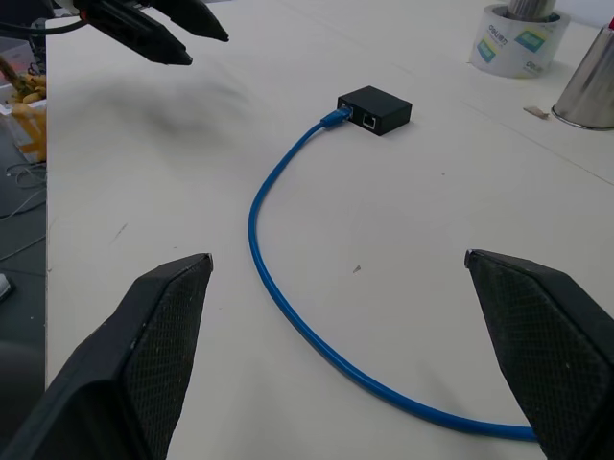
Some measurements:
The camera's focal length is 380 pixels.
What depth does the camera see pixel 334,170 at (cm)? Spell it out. twenty-nine centimetres
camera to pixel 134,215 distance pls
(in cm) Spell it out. twenty-five centimetres
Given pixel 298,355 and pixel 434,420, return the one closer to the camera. pixel 434,420
